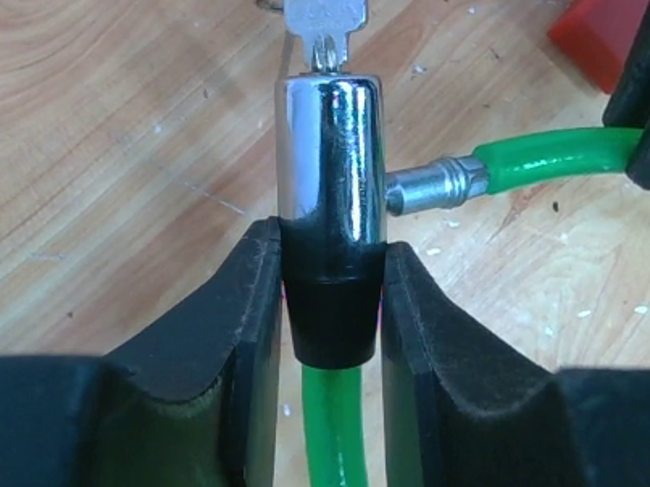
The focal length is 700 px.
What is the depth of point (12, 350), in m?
0.187
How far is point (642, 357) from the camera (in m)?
0.227
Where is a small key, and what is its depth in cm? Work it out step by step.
Position in the image: (325, 12)
Endpoints: (284, 11), (366, 11)
Size in the image = 366 - 284 = 82 px
Real size ≈ 1.6 cm
Depth = focal length × real size / size in the image = 700 × 1.6 / 82 = 13.7 cm
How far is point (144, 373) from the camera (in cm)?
7.5
